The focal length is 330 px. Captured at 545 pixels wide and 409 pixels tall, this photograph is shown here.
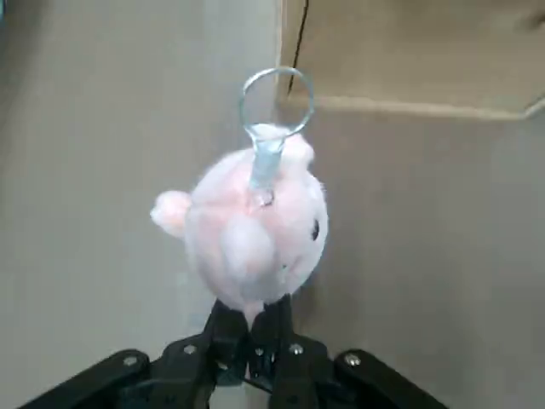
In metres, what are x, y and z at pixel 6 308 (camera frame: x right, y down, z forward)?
(-0.284, 0.106, 0.345)

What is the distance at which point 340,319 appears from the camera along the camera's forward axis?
0.365m

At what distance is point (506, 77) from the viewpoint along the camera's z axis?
0.371m

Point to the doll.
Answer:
[251, 225]

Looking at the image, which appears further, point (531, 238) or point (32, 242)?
point (531, 238)

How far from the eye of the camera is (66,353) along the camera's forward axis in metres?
0.337

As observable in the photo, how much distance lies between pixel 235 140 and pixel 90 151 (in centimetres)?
17.6

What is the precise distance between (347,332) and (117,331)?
24.8 centimetres

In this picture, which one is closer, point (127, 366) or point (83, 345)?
point (127, 366)

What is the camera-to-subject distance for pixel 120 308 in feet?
1.156

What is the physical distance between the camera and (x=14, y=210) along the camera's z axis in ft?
1.224

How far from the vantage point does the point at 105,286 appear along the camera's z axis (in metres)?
0.357

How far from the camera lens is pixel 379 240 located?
0.392m

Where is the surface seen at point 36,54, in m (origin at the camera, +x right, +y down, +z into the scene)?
(-0.313, -0.201, 0.429)

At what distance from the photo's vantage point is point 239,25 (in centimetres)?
46.2

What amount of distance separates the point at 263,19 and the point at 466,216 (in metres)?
0.384

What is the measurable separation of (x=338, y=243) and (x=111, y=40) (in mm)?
403

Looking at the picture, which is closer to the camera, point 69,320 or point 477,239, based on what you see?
point 69,320
